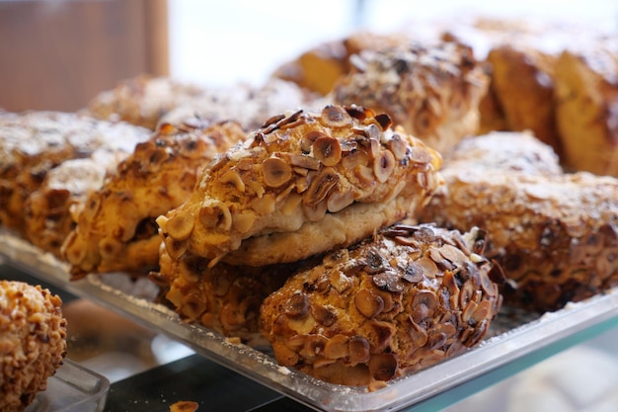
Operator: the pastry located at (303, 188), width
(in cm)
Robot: Around 5.3 cm across.
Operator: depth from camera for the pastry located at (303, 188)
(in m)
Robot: 0.431 m, roughly.
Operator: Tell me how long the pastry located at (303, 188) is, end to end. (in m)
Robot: It measures roughly 0.105 m.
